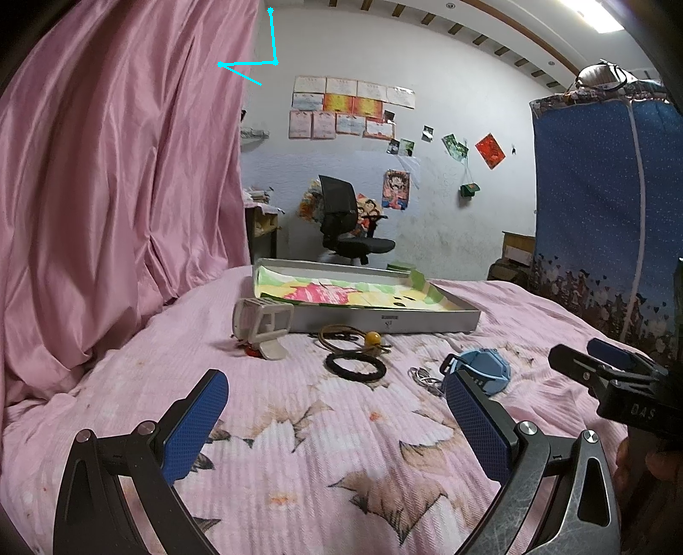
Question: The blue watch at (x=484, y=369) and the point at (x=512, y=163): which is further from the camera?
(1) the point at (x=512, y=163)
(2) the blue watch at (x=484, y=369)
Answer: 1

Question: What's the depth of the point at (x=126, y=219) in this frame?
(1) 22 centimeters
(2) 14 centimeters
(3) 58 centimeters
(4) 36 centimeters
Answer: 4

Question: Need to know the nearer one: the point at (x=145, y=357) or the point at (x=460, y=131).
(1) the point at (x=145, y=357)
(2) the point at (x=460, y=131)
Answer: 1

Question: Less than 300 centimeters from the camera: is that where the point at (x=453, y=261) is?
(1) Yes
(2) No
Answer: 1

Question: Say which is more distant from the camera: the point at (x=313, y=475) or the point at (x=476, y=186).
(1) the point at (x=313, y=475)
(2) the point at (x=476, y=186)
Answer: 2

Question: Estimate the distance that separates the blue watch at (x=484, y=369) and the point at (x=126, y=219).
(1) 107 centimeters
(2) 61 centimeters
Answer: 2

